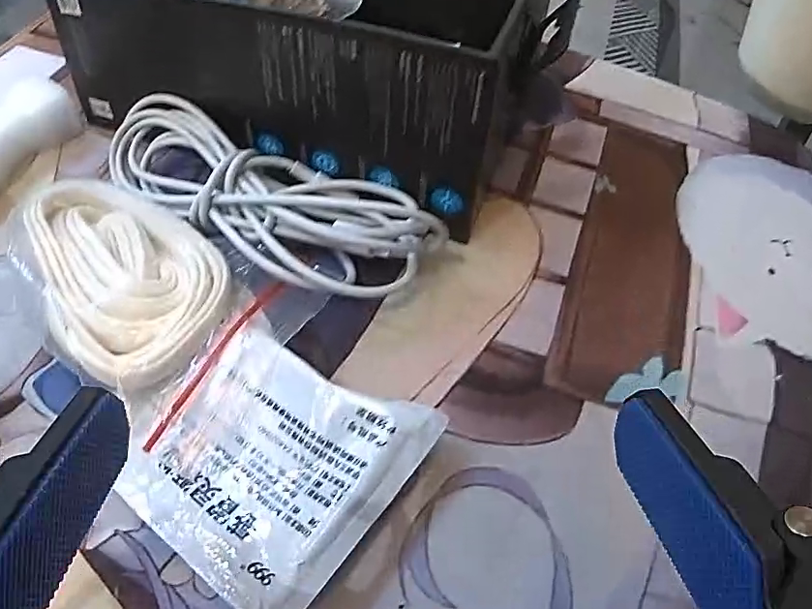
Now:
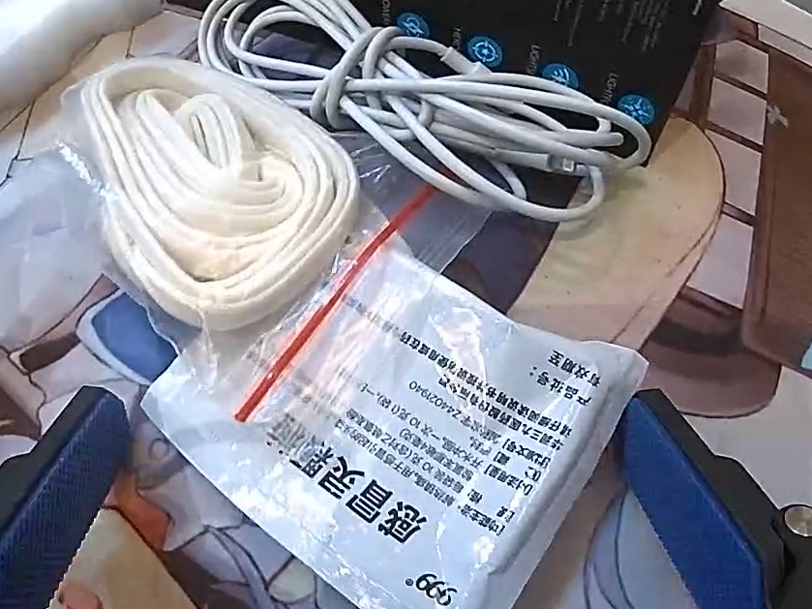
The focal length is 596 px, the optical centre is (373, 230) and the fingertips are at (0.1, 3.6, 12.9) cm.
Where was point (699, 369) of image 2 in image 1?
[502, 407]
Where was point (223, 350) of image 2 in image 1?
[132, 402]
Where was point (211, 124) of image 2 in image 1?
[121, 235]
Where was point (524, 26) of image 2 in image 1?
[350, 141]
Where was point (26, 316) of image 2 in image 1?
out of view
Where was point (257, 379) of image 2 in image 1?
[156, 423]
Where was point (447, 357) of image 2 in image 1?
[285, 409]
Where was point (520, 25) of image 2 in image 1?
[347, 140]
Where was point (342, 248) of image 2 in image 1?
[217, 326]
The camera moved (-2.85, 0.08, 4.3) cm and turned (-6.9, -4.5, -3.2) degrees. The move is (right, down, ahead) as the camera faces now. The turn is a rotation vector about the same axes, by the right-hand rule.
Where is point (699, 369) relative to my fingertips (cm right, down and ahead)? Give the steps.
Match in image 1: (502, 407)
Lens distortion: too large to triangulate
Depth: about 12.1 cm
Right of the camera: about 7.6 cm
Down from the camera: about 3.2 cm
From the fingertips = (right, down, depth) - fingertips = (7.6, 3.2, 12.1) - (0.1, 3.6, 12.9) = (7.5, -0.4, -0.8) cm
Between the fingers? no
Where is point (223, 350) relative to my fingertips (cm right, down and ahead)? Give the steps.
Match in image 1: (132, 402)
Lens distortion: too large to triangulate
Depth: about 11.3 cm
Right of the camera: about -3.0 cm
Down from the camera: about 2.4 cm
From the fingertips = (right, down, depth) - fingertips = (-3.0, 2.4, 11.3) - (0.1, 3.6, 12.9) = (-3.1, -1.2, -1.6) cm
Between the fingers? maybe
